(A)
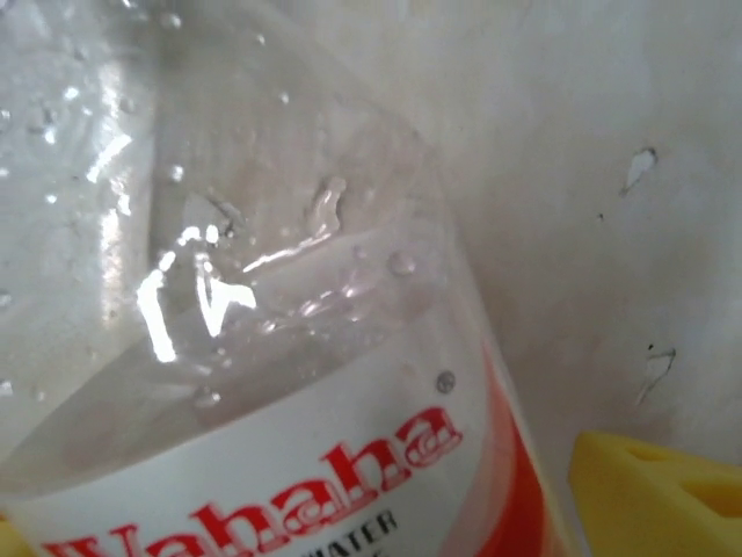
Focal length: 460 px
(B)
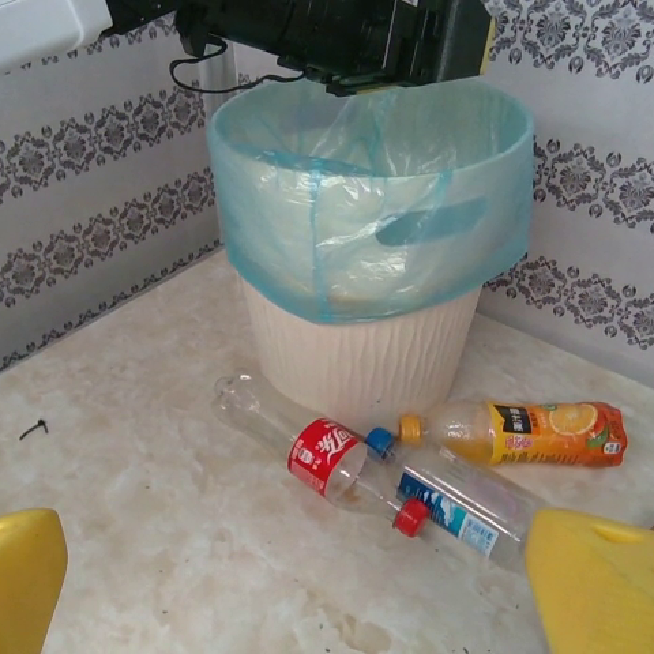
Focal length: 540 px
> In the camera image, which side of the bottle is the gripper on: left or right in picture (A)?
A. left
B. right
B
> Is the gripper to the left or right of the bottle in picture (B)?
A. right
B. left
B
